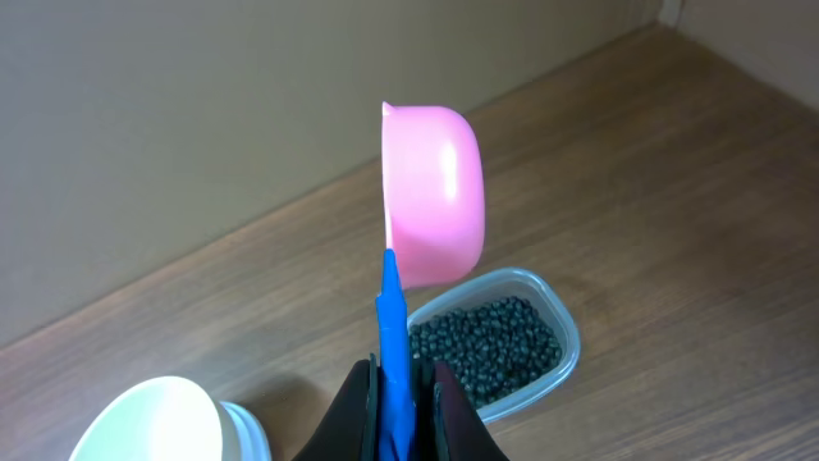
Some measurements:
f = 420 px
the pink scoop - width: 3 centimeters
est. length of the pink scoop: 6 centimeters
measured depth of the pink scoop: 13 centimeters
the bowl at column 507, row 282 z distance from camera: 41 centimeters
